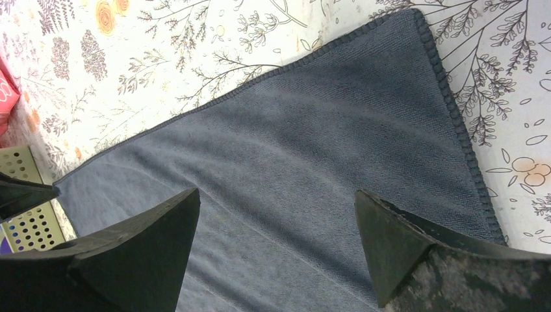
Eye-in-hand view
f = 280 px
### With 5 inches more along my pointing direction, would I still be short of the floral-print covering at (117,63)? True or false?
true

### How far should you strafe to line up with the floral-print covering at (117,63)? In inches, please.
left 7.4 inches

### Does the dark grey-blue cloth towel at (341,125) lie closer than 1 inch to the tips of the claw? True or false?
false

